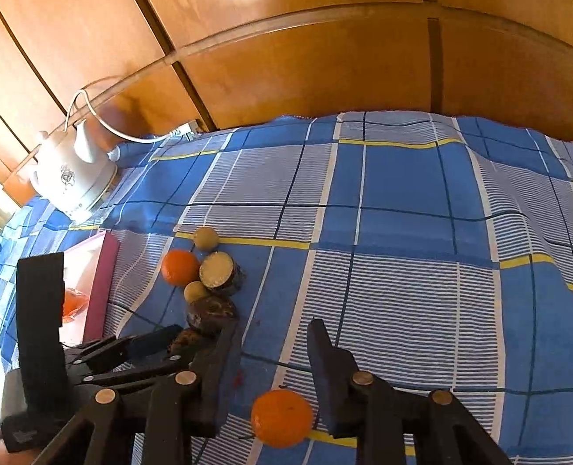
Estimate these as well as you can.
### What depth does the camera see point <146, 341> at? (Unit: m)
0.191m

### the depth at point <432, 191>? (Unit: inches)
9.6in

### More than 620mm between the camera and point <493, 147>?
no

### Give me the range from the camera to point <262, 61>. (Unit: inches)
13.4in

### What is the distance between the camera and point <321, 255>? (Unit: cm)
23.7cm

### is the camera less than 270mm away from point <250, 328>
yes

